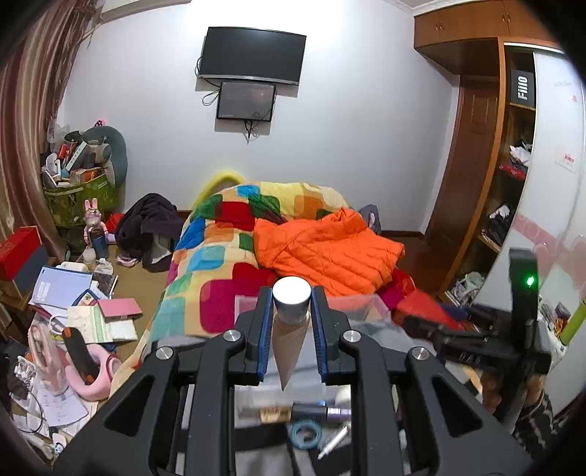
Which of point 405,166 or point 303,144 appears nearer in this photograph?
point 303,144

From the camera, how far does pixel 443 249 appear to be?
6.708ft

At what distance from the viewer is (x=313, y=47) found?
1290 mm

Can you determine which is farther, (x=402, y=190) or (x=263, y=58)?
(x=402, y=190)

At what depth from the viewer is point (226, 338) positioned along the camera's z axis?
7.8 cm

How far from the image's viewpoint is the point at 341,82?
1.47 m

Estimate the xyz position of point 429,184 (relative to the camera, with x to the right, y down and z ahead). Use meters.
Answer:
(1.524, -0.584, 2.142)

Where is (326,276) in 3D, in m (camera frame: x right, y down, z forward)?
(0.096, 0.116, 0.642)

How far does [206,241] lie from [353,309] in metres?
0.57

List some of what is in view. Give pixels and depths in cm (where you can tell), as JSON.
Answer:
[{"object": "pen", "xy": [333, 439]}, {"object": "purple bottle", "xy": [322, 412], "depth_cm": 21.0}, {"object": "blue tape roll", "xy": [305, 436]}, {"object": "patchwork quilt", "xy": [227, 256], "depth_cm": 70.0}, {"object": "white cap", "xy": [291, 293], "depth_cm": 11.3}, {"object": "clear plastic box", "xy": [363, 306]}]

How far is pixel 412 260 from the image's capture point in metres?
1.99

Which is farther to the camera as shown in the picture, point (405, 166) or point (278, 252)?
point (405, 166)

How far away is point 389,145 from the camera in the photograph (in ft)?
6.00

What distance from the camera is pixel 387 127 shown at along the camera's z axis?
173.8 centimetres

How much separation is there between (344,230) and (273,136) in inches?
45.73

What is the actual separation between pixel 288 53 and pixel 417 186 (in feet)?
5.94

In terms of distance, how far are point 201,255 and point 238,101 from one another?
1.21 metres

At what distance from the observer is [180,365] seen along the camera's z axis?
66 millimetres
